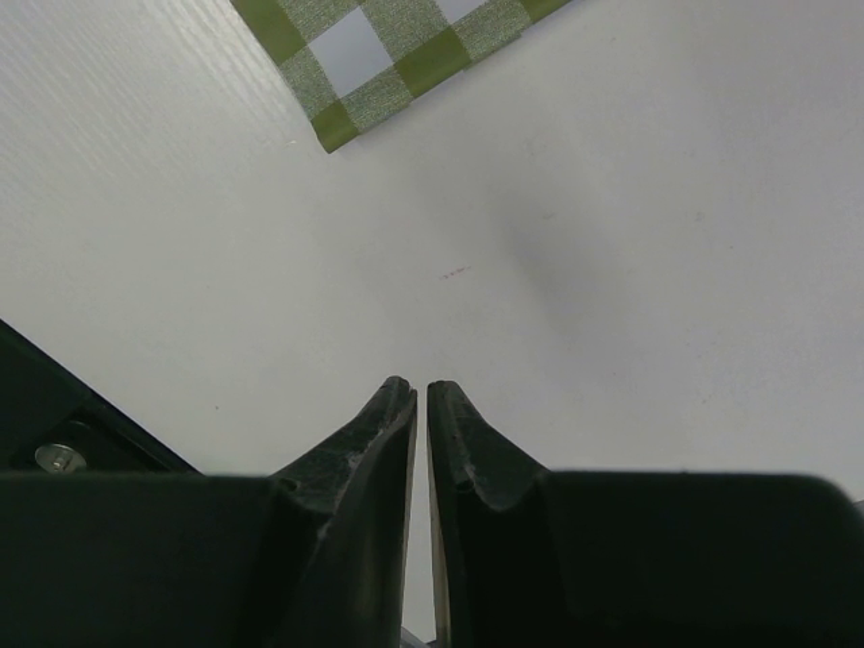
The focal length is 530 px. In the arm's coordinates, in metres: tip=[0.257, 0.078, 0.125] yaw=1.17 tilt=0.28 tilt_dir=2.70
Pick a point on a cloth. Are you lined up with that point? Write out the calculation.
Cloth: pixel (390, 56)
Where the gripper would land: (420, 223)
Offset right in the picture ~ -0.011 m
Offset up in the picture ~ 0.070 m
Picture right, in the arm's axes = (cos(yaw), sin(yaw)) = (cos(1.17), sin(1.17)) = (0.390, 0.921)
Picture up, in the arm's axes = (-sin(yaw), cos(yaw)) = (-0.921, 0.390)
Move = offset right * picture right + offset up * picture up = -0.011 * (0.390, 0.921) + 0.070 * (-0.921, 0.390) = (-0.069, 0.017) m
Target = tip + move = (0.257, 0.078) + (-0.069, 0.017) = (0.188, 0.095) m
Distance to move = sqrt((-0.069)**2 + 0.017**2) = 0.071 m
Lined up (within 0.02 m)? 0.071 >= 0.02, so no
